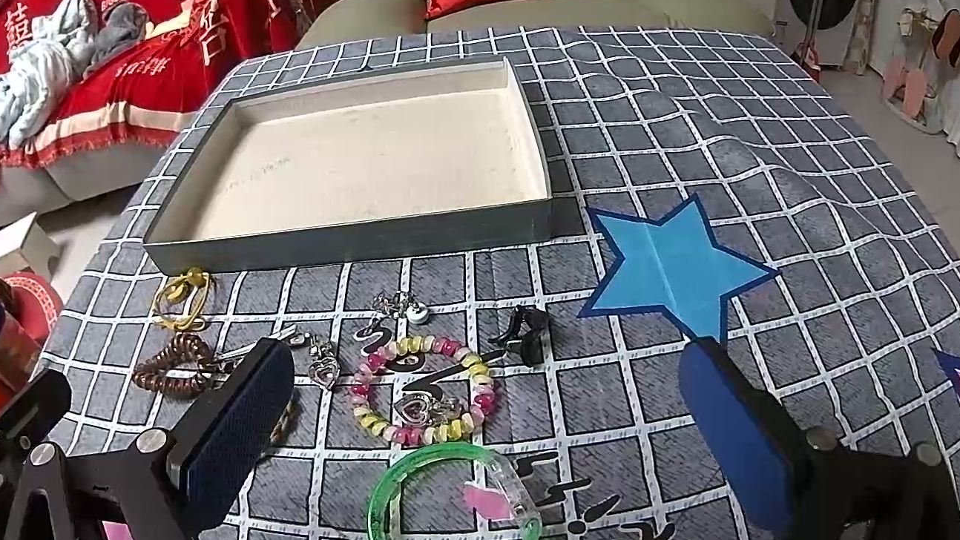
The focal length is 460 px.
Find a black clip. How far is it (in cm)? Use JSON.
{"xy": [527, 347], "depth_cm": 22.4}
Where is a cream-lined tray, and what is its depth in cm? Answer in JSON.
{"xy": [391, 163], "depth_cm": 35.2}
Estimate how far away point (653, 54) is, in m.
0.482
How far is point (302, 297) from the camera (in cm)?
26.5
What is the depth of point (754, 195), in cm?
30.1
